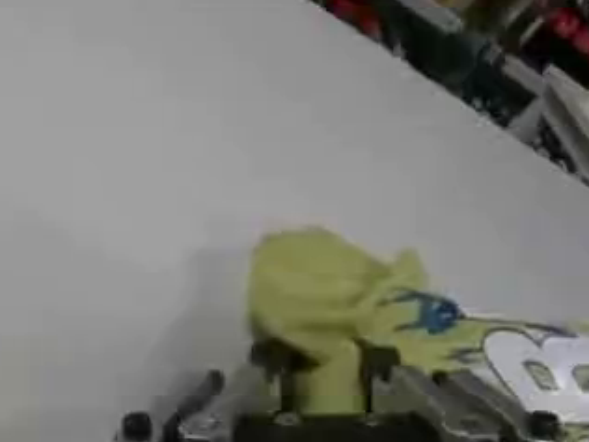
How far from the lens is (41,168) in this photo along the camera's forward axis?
0.217 m

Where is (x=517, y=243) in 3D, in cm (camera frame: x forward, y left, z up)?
(46.1, -16.5, -1.6)

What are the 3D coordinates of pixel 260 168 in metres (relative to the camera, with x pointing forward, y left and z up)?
(0.305, 0.017, 0.026)

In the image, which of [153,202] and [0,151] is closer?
[0,151]

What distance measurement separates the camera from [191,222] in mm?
247

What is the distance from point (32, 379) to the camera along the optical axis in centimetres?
16.8

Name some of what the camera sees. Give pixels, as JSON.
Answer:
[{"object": "fabric", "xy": [321, 347]}]

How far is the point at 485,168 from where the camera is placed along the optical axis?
0.523 m

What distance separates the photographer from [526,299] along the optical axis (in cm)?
40.6

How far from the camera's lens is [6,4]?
0.261 metres

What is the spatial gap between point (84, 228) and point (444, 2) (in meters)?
1.273

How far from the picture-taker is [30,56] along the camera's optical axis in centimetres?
25.0

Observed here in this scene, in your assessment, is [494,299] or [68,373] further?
[494,299]

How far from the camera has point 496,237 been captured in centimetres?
44.0

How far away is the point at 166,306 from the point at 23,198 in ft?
0.197

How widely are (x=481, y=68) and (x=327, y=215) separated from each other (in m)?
1.094

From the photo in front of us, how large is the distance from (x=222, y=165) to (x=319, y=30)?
24.0cm

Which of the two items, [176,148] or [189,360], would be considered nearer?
[189,360]
